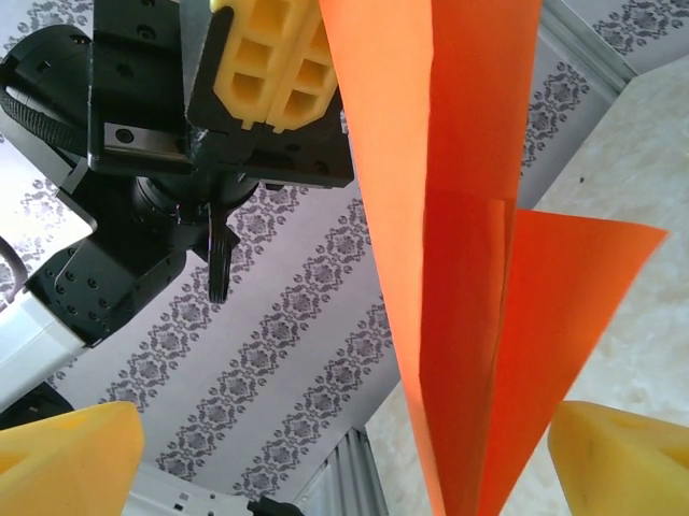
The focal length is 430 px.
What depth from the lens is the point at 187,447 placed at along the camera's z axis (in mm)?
694

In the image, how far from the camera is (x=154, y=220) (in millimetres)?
223

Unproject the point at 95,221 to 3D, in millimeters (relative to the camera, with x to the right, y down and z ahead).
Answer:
(-136, -22, 229)

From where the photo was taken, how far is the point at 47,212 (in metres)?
0.638

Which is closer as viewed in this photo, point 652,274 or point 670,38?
point 652,274

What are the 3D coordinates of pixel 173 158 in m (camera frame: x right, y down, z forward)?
(-0.061, -0.037, 0.151)

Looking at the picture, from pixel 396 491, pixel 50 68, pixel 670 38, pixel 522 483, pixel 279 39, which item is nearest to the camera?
pixel 279 39

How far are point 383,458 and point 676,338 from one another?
378 mm

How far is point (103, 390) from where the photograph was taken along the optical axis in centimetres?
67.7

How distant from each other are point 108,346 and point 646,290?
2.372 ft

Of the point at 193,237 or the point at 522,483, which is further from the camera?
the point at 522,483

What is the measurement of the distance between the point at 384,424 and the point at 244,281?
12.16 inches

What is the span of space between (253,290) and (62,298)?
438 mm

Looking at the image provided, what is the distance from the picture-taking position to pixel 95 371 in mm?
672

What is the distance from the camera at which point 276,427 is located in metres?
0.705

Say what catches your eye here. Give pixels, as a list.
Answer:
- paper plane (463, 269)

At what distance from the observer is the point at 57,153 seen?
224mm

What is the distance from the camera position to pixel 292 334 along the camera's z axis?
0.696m
